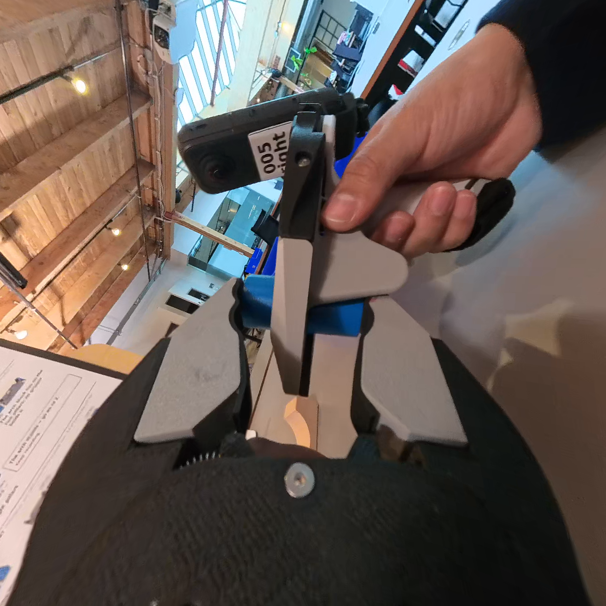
Question: Please report the distance between the lens and point [137, 29]. Use centimeters. Roughly is fine.
Answer: around 332 centimeters

Question: depth check: point [351, 344] beyond point [467, 311]?
Answer: yep

Question: Going by depth from the camera, is point [491, 24] the nearer one relative to point [66, 443]?
Answer: yep

Question: Along the viewing direction, how far away is point [459, 18] in centimeters? Roughly is fine.
Answer: around 41 centimeters

Question: What's the depth to point [431, 294] in centimeters? Roughly is fine.
Answer: around 21 centimeters

Question: Measure how far point [351, 344] and point [137, 29] are from each other. Use centimeters. Roughly is fine.
Answer: around 521 centimeters

Question: What distance separates point [66, 443] from point [491, 24] in centimeters? Roughly is fine.
Answer: around 59 centimeters

Question: Estimate the real-world distance between point [431, 294] and point [459, 18]. Use centimeters. Roughly is fine.
Answer: around 51 centimeters

